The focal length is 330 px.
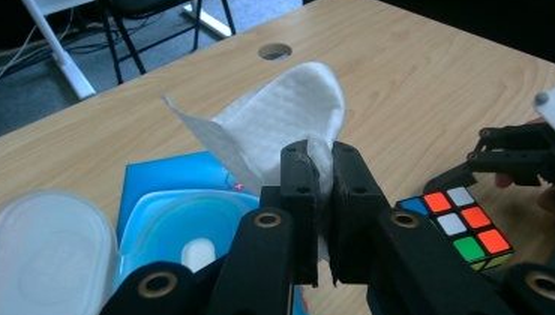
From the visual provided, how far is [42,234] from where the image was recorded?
0.570 feet

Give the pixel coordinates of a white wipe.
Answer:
(284,113)

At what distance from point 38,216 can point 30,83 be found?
1.724 metres

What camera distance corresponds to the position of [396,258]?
0.197 ft

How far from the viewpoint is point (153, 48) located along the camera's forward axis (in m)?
1.654

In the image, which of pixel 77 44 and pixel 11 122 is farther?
pixel 77 44

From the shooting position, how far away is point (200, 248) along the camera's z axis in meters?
0.197

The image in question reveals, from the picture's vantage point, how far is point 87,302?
171 mm

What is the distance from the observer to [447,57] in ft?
1.475

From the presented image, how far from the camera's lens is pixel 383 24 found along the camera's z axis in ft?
1.711

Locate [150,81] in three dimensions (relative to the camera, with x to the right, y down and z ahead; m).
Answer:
(-0.172, -0.103, 0.448)

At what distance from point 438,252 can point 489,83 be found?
436 millimetres

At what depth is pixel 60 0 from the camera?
1.511 metres

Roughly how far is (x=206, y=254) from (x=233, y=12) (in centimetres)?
194.3

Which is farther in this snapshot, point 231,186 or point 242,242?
point 231,186

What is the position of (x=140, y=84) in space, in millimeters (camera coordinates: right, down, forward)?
(-185, -98, 443)

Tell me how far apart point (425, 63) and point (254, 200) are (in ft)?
1.147

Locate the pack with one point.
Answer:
(164, 180)

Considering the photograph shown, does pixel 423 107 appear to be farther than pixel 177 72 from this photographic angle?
No
